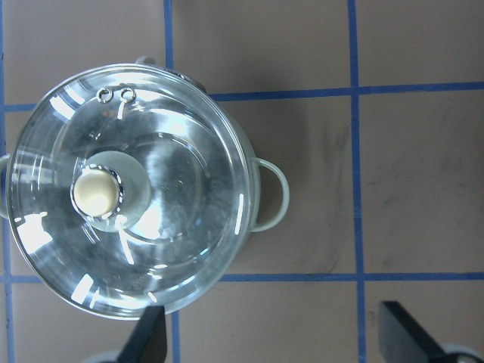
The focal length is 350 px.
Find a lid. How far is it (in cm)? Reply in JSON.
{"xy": [128, 196], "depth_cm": 28.5}
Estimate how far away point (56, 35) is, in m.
0.47
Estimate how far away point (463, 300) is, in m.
0.43
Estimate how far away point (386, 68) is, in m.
0.44
